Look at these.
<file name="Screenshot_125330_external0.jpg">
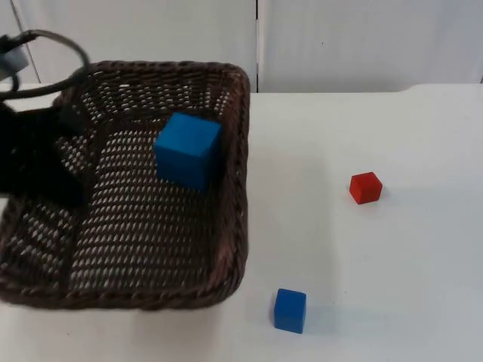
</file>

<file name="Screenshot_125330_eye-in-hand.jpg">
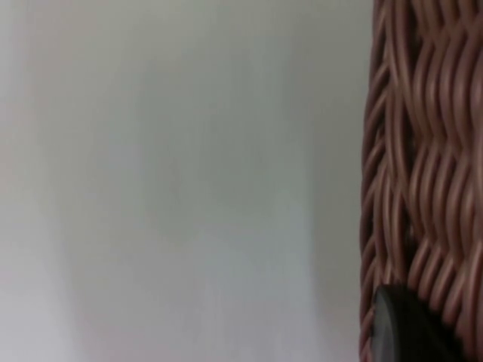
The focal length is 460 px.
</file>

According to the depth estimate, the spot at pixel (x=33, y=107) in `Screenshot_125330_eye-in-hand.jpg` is 19.2 cm from the camera.
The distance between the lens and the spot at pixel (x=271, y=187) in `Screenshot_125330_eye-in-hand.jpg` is 24.0 cm.
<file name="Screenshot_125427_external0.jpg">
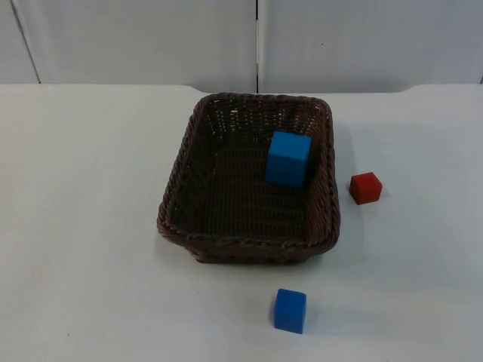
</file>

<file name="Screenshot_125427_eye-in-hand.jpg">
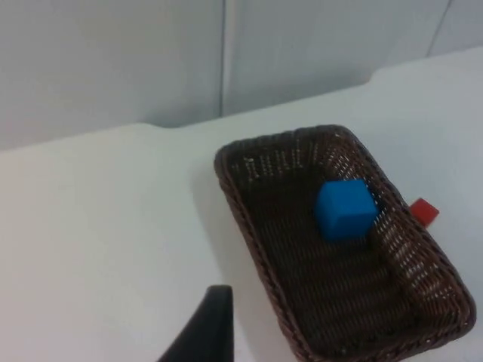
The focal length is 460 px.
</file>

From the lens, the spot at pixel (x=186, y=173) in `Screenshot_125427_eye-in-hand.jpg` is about 62.1 cm away.
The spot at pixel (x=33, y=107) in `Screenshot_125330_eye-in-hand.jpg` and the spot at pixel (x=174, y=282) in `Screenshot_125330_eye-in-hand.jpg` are 9.8 cm apart.
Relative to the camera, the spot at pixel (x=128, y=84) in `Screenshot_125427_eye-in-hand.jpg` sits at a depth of 61.7 cm.
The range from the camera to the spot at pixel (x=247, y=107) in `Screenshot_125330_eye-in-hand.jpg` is 23.2 cm.
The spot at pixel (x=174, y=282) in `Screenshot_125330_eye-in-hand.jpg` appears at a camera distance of 22.0 cm.
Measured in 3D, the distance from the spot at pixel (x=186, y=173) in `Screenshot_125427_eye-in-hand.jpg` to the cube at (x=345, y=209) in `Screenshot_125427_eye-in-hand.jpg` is 22.1 cm.
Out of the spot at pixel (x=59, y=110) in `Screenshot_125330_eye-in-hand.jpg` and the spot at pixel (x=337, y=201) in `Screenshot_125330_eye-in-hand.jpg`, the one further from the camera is the spot at pixel (x=337, y=201) in `Screenshot_125330_eye-in-hand.jpg`.
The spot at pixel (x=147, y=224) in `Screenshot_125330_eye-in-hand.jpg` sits 21.3 cm from the camera.
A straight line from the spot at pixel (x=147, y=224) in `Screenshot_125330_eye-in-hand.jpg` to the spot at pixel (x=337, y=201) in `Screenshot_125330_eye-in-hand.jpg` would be 10.7 cm long.
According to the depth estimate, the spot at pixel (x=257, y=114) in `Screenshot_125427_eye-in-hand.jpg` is 71.4 cm from the camera.
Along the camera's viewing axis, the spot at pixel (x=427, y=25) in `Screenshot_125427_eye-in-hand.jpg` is 78.5 cm out.
